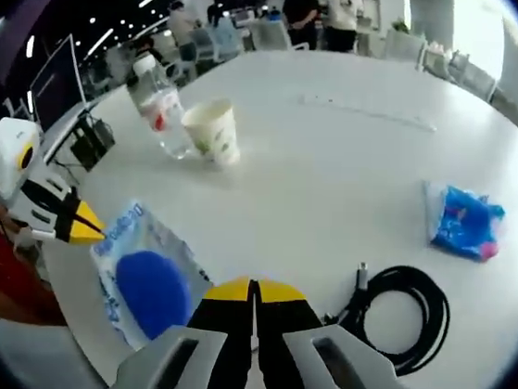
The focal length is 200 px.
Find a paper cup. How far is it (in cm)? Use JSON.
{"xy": [209, 123], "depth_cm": 21.0}
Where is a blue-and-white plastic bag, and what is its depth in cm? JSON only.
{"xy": [135, 230], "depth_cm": 20.3}
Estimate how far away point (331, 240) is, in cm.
17.7
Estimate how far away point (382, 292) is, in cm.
13.2
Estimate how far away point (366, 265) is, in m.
0.142
